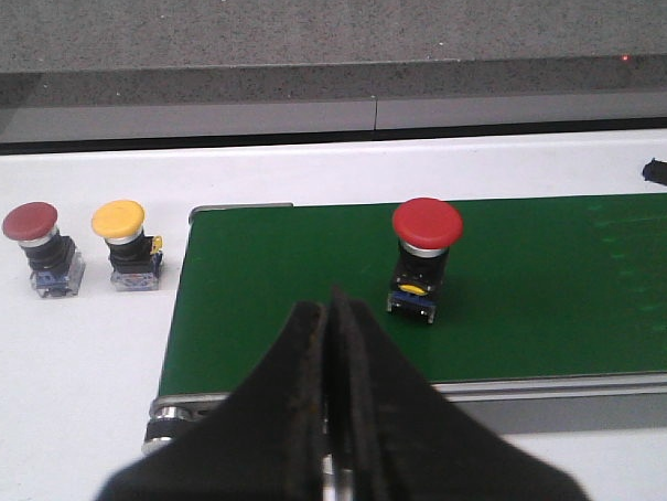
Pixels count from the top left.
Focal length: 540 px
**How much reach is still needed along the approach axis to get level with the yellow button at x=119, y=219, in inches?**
Roughly 11.0 inches

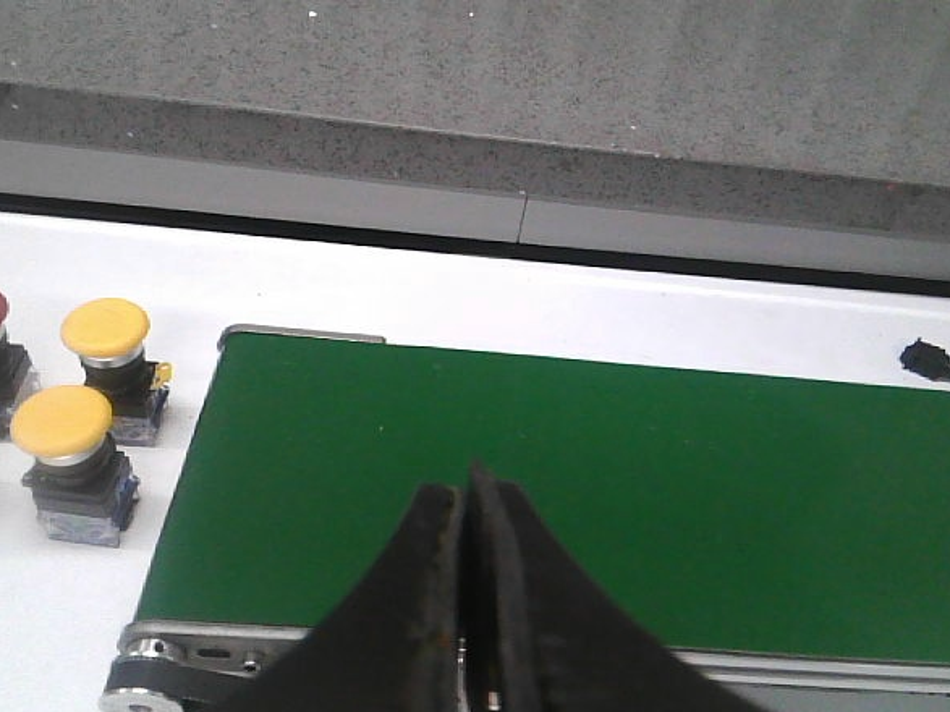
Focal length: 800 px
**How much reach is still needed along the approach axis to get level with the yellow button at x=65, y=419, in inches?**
Roughly 8.1 inches

